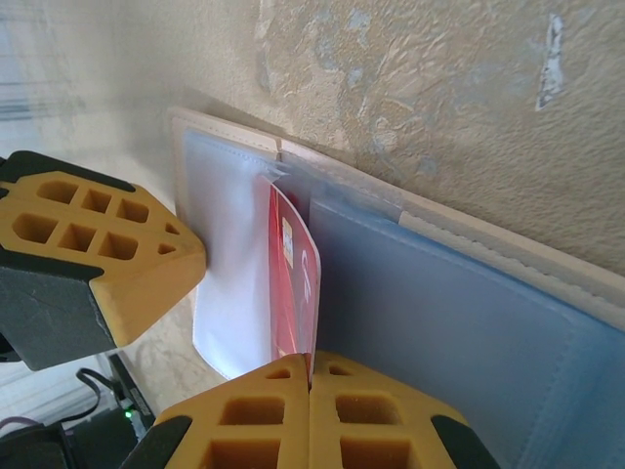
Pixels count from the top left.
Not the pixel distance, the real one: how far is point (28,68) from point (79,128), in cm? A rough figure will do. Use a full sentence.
The segment joining point (28,68) and point (79,128) has a length of 17 cm.
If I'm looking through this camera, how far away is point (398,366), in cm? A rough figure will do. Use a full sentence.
Point (398,366) has a depth from the camera of 9 cm.
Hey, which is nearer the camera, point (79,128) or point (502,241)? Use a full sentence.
Out of point (79,128) and point (502,241), closest to the camera is point (502,241).
